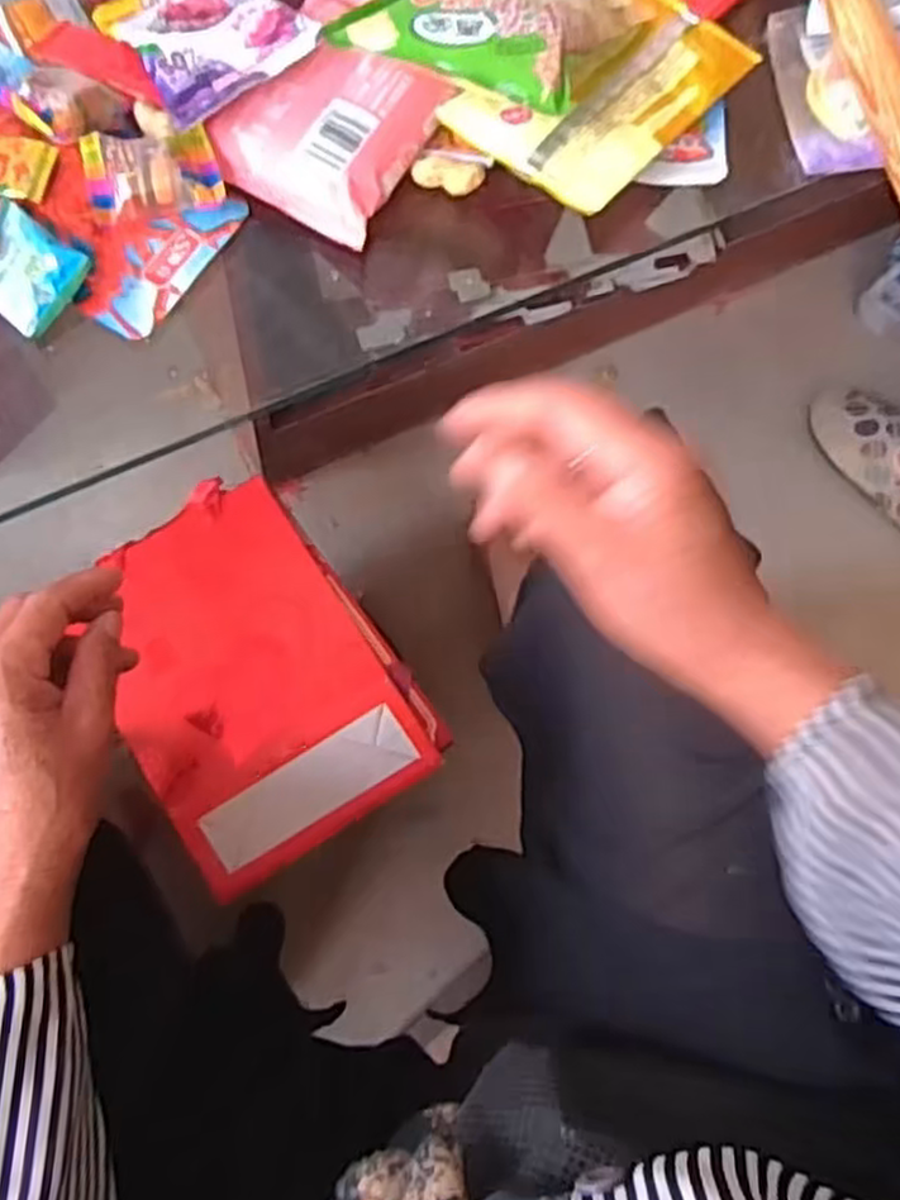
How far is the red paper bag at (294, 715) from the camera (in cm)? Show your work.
Opposite edges: (150, 533), (341, 832)
Actual span: about 26.2 cm
Span in pixels = sqrt((341 - 150)^2 + (832 - 533)^2) = 355 px
Focal length: about 910 px
Distance from the camera = focal length * actual span / span in pixels = 910 * 26.2 / 355 = 67.2 cm
